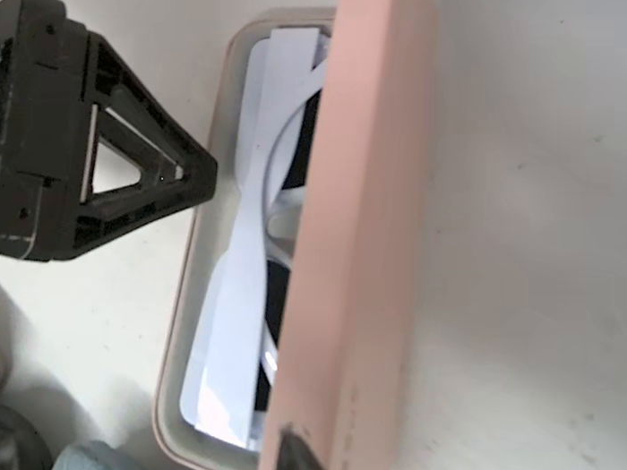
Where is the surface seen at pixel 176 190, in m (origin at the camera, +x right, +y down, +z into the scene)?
(-0.046, -0.014, 0.201)

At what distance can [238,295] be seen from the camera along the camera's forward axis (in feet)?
0.77

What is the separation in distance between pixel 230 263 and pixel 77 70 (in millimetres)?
106

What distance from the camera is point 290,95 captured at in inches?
9.84

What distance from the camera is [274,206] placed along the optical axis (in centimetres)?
24.2

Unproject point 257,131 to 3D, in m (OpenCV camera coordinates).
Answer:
(-0.024, -0.040, 0.250)

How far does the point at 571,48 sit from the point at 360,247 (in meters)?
0.13

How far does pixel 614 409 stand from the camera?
0.22 meters

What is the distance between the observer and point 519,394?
0.22m

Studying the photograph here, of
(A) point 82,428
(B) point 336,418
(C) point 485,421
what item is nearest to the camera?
(B) point 336,418

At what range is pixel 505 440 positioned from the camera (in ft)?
0.72

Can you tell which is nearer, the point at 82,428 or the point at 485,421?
the point at 485,421

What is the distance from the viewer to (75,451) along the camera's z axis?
0.21 m

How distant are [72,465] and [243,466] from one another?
0.196 ft

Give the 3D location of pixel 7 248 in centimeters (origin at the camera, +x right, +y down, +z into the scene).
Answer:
(-7.6, 0.5, 14.1)

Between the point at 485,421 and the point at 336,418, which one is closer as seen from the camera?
the point at 336,418

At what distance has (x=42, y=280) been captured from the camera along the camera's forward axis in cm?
26.6

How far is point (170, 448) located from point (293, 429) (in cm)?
11.0

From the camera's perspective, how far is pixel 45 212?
0.15 m

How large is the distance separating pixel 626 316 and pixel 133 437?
0.17m

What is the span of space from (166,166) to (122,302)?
77 mm

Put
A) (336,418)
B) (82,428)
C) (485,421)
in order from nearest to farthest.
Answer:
(336,418)
(485,421)
(82,428)
